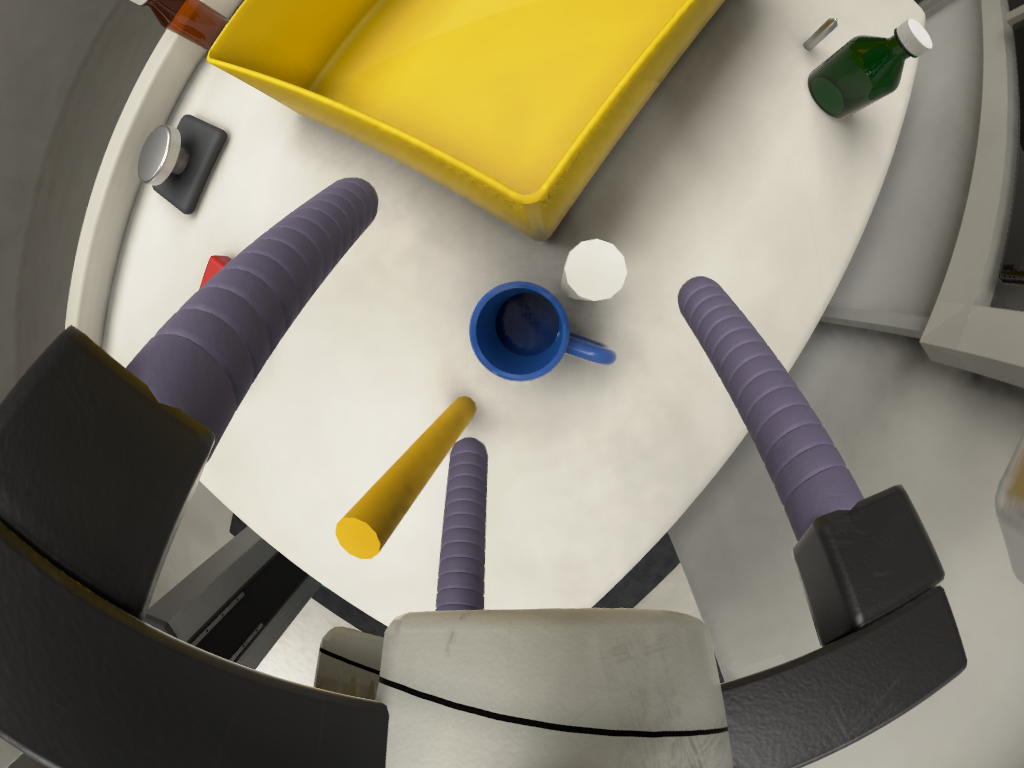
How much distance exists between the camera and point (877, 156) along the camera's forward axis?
0.225m

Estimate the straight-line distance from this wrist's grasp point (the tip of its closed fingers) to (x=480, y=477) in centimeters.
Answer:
6.4

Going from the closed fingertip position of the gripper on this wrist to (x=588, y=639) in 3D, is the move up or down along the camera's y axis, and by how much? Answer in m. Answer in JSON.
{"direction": "down", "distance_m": 0.048}

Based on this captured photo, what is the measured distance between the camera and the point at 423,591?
374mm

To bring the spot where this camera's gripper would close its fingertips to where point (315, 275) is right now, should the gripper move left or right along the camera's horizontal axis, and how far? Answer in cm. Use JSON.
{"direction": "left", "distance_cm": 3.7}

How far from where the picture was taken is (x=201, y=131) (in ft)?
0.903

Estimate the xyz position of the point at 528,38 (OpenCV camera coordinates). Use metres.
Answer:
(0.014, -0.288, 0.246)

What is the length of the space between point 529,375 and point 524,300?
79 mm

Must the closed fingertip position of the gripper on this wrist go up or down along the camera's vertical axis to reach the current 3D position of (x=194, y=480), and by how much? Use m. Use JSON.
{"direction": "down", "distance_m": 0.032}

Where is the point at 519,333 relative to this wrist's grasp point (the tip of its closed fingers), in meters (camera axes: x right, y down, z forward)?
(0.006, -0.017, 0.160)

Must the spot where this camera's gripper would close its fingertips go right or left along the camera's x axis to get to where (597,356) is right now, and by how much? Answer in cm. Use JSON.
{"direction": "right", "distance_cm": 5.3}

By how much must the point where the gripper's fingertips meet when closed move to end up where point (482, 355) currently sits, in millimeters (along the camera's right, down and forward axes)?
(-17, 4, 101)

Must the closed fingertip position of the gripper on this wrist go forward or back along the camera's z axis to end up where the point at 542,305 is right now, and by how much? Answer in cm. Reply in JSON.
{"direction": "forward", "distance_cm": 15.4}

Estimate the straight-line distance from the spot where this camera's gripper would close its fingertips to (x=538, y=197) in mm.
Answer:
65

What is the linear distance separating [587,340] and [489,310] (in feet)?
0.239

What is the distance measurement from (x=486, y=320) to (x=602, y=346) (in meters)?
0.081

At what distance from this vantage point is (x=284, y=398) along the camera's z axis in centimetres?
34.4

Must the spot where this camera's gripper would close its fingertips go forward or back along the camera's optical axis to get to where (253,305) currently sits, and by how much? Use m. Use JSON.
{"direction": "back", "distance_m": 0.089}

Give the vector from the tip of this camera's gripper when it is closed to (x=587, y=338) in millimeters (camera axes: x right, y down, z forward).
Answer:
(54, -11, 141)

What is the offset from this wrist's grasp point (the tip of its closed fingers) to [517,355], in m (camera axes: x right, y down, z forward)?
(0.005, 0.000, 0.160)
